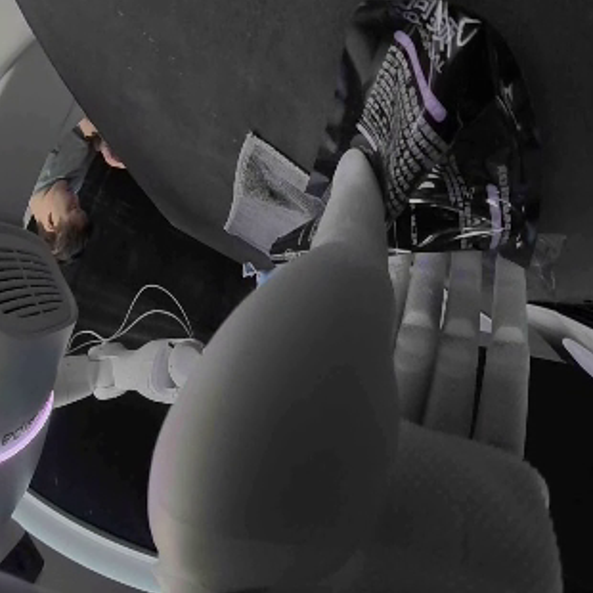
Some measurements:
- depth from camera for point (226, 8)
- around 2.9 inches
- Is it point (134, 155) or point (205, 111) that's closer to the camera?
- point (205, 111)
- Depth estimate for point (280, 125), please.
- around 5.0 inches
- From point (125, 196), how far is point (205, 111)?
- around 55.9 inches
- Compare the depth of point (121, 178) and point (201, 138). Which is farther?
- point (121, 178)
- Does the gap between the lens and point (125, 196) exceed 26 inches? Yes or no?
- yes
